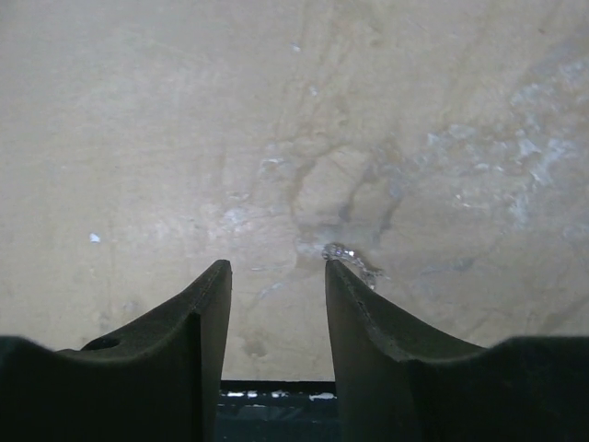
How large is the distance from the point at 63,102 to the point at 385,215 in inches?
6.46

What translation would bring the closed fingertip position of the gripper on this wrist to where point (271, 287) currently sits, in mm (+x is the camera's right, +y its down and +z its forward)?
(-6, 18, 62)

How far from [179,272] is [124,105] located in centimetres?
8.9

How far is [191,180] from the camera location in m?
0.195

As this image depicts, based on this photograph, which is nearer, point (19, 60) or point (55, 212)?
point (19, 60)

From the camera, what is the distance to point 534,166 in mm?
173

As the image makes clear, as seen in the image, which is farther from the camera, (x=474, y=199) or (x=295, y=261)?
(x=295, y=261)

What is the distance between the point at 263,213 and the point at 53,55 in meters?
0.122

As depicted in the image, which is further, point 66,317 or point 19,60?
point 66,317

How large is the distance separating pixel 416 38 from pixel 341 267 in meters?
0.098

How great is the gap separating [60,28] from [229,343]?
0.180m

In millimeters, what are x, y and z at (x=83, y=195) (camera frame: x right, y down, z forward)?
(-111, -13, 206)

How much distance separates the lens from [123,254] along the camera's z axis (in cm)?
21.5

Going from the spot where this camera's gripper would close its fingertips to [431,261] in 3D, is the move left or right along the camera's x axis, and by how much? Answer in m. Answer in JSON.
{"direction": "right", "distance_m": 0.072}

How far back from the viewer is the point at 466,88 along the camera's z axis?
0.546ft

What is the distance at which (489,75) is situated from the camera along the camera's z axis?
0.164 meters

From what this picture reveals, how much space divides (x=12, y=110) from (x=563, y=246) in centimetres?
27.2

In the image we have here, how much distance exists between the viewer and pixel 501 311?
199 millimetres

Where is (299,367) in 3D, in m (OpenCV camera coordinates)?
(0.003, 0.084, 0.227)

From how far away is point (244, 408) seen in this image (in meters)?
0.239

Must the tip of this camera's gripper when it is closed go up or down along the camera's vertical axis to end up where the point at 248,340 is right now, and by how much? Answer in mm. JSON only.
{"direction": "down", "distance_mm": 50}

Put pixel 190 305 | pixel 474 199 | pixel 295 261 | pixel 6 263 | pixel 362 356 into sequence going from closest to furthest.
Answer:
pixel 362 356, pixel 190 305, pixel 474 199, pixel 295 261, pixel 6 263

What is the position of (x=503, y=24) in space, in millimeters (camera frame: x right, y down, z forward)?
(81, -76, 157)

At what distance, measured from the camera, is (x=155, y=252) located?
0.213m

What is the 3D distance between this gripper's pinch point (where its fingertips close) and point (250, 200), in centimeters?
5.6

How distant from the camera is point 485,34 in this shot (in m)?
0.159

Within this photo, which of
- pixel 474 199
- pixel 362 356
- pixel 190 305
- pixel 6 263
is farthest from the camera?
pixel 6 263
